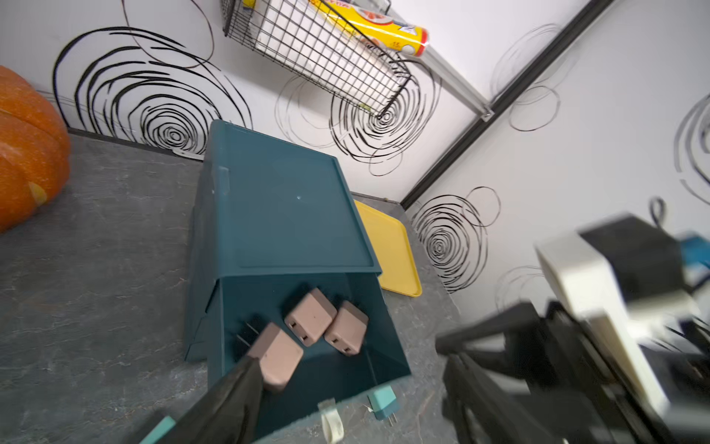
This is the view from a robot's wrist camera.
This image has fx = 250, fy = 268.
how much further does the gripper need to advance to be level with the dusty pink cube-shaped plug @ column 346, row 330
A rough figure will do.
The fingertips would draw even with the dusty pink cube-shaped plug @ column 346, row 330 after a forward move of 143mm.
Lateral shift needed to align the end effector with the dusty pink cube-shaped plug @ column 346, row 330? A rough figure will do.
To line the gripper up with the dusty pink cube-shaped plug @ column 346, row 330, it needs to move 7mm left.
